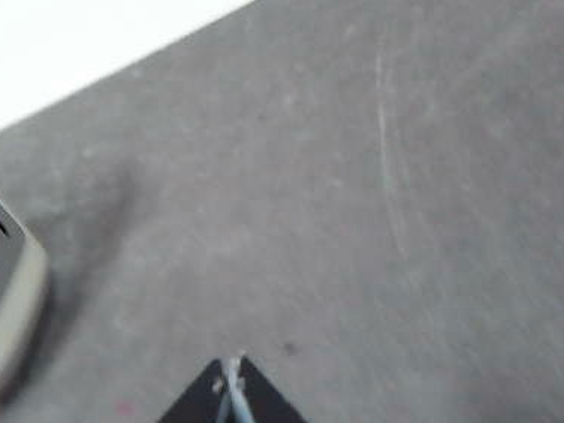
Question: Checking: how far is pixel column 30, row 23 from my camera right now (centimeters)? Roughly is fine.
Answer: Estimated at 71 cm.

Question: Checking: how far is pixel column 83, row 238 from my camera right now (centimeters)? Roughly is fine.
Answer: Estimated at 48 cm.

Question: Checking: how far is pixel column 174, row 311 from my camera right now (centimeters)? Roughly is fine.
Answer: Estimated at 37 cm.

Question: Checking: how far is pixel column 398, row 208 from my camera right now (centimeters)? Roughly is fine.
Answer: Estimated at 36 cm.

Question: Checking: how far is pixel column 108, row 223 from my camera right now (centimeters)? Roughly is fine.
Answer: Estimated at 48 cm.

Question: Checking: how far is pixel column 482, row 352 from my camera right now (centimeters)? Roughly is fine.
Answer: Estimated at 27 cm.

